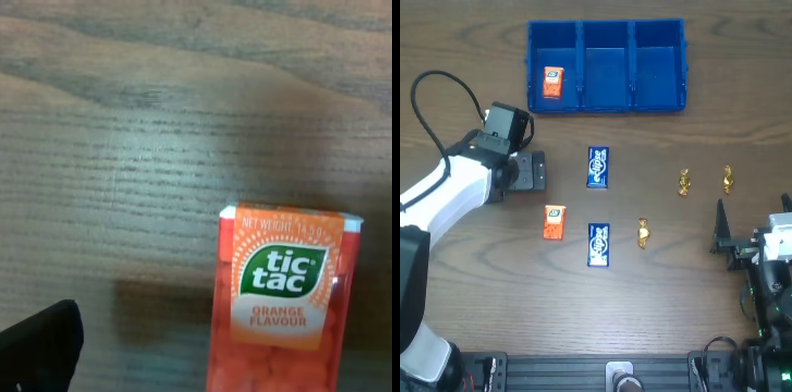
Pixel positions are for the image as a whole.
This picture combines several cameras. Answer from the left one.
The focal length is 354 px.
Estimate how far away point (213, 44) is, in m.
0.104
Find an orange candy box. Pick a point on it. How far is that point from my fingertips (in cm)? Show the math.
Where the fingertips would meet: pixel (241, 327), depth ≈ 9.6 cm
Orange candy box: pixel (283, 299), depth ≈ 9.3 cm
Forward = object depth − fingertip depth = 9.3 − 9.6 = -0.3 cm
Right of the fingertips ≈ 1.1 cm
Down from the fingertips ≈ -0.9 cm
Straight-line distance = √(forward² + right² + down²) = √((-0.3)² + 1.1² + (-0.9)²) = 1.5 cm
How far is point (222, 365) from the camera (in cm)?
9.6
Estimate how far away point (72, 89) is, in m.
0.107
